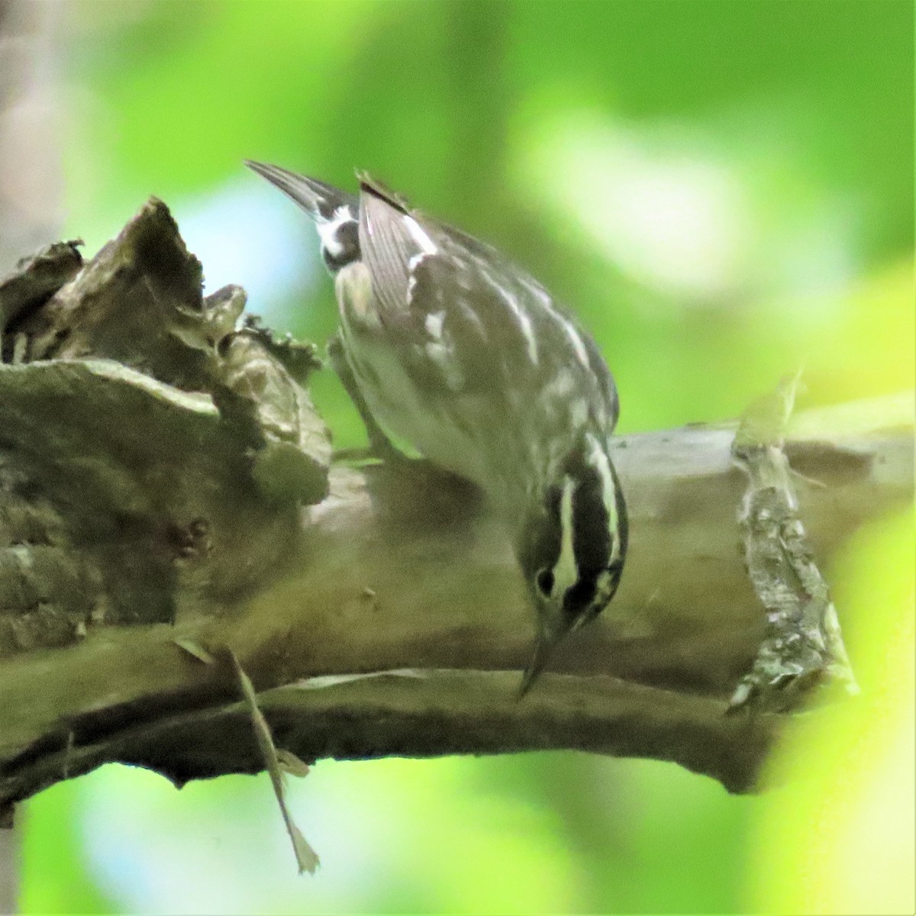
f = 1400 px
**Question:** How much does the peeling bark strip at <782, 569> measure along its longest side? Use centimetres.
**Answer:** 4.9 cm

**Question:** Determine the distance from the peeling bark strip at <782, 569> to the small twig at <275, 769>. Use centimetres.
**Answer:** 8.8 cm

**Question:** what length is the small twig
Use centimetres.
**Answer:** 3.8 cm

